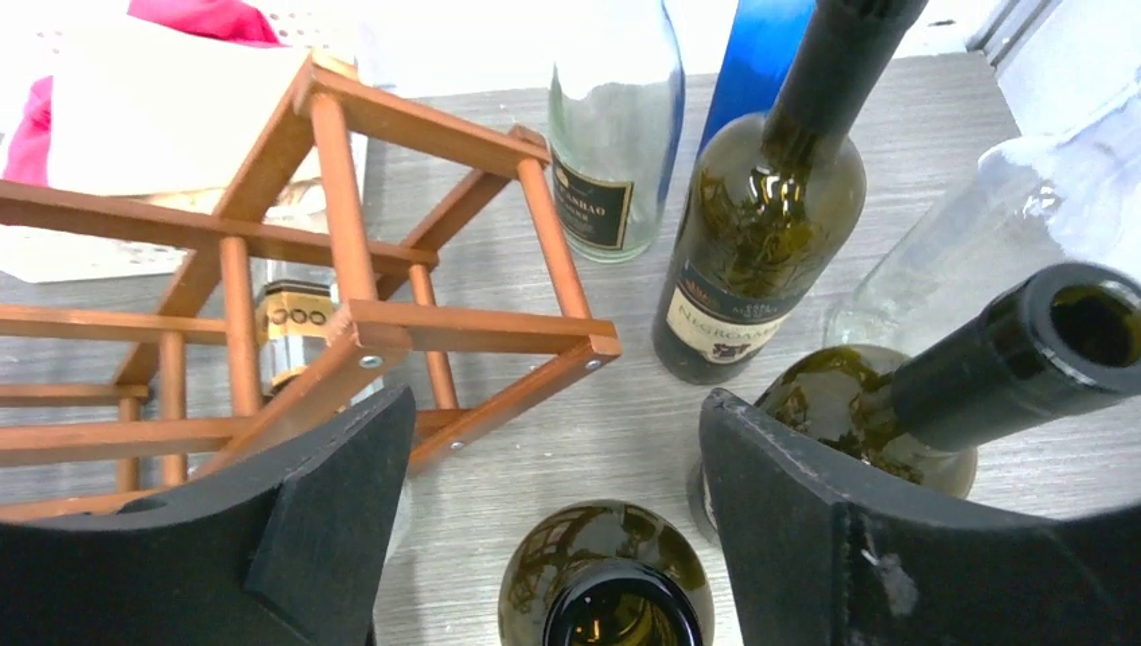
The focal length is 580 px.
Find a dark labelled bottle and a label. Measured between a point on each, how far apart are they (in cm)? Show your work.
Dark labelled bottle: at (1035, 364), depth ≈ 11.6 cm
Label: at (723, 323), depth ≈ 30.5 cm
Offset across the image ≈ 1.5 cm
Depth offset = 30.5 − 11.6 = 18.9 cm
Straight-line distance = √(offset across the image² + depth offset²) = √(1.5² + 18.9²) = 19.0 cm
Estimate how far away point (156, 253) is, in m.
0.429
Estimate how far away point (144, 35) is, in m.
0.419
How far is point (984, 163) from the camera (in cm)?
25.9
